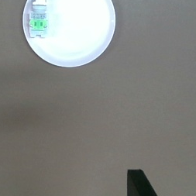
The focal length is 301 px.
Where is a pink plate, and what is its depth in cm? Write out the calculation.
Location: (84, 28)
Endpoints: (22, 20), (115, 20)
Size in the image = 115 − 22 = 93 px
Physical size ≈ 18.5 cm
Depth = focal length × physical size ÷ size in the image = 301 × 18.5 ÷ 93 = 59.9 cm
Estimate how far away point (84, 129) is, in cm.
64.4
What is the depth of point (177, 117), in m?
0.64
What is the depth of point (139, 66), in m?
0.62
